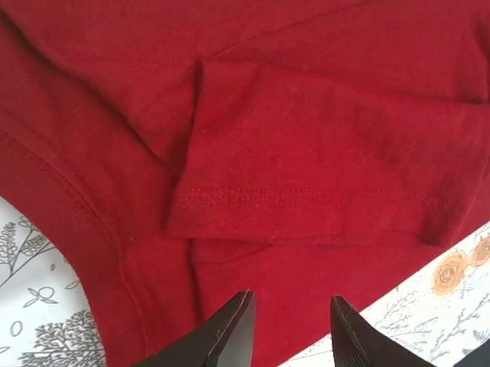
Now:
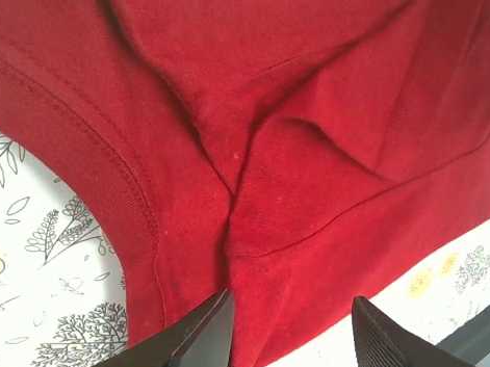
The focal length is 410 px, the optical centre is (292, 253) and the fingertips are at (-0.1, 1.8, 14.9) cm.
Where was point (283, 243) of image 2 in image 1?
[251, 248]
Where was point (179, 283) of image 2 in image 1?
[155, 289]
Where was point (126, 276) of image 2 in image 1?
[85, 283]
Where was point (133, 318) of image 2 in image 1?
[104, 325]
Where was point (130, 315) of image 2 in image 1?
[99, 322]
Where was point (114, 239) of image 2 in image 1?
[67, 247]
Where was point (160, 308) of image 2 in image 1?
[135, 314]
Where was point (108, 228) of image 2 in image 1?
[59, 236]
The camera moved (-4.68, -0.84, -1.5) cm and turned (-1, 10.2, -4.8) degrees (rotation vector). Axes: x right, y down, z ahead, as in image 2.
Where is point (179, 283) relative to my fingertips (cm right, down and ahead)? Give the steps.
In image 1: (155, 289)
Lens distortion: small
Without the rotation = (155, 289) rotated by (1, -10.2, 4.8) degrees = (66, 269)
Shift in x = 66 - 179 = -113 px
Pixels from centre = 66 - 292 = -226 px
Depth = (focal length · move right - pixels from centre · move ahead) / shift = (410 · (-4.68) - (-226) · (-1.5)) / (-113) = (-1918.8 - 339) / (-113) = -2257.8 / (-113) = 20.0 cm
Right of the camera = (x - centre x) · depth / focal length = (179 - 292) · 20.0 / 410 = -5.5 cm
Down from the camera = (y - centre y) · depth / focal length = (283 - 253) · 20.0 / 410 = 1.5 cm
From the fingertips = (right, down, depth) - fingertips = (-5.5, 1.5, 20.0) - (-0.1, 1.8, 14.9) = (-5.4, -0.3, 5.1) cm
Between the fingers? no
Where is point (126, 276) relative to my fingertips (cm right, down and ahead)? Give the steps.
In image 1: (85, 283)
Lens distortion: small
Without the rotation = (85, 283) rotated by (1, -10.2, 4.8) degrees = (-18, 256)
Shift in x = -18 - 126 = -144 px
Pixels from centre = -18 - 292 = -310 px
Depth = (focal length · move right - pixels from centre · move ahead) / shift = (410 · (-4.68) - (-310) · (-1.5)) / (-144) = (-1918.8 - 465) / (-144) = -2383.8 / (-144) = 16.6 cm
Right of the camera = (x - centre x) · depth / focal length = (126 - 292) · 16.6 / 410 = -6.7 cm
Down from the camera = (y - centre y) · depth / focal length = (276 - 253) · 16.6 / 410 = 0.9 cm
From the fingertips = (right, down, depth) - fingertips = (-6.7, 0.9, 16.6) - (-0.1, 1.8, 14.9) = (-6.6, -0.9, 1.7) cm
Between the fingers? no
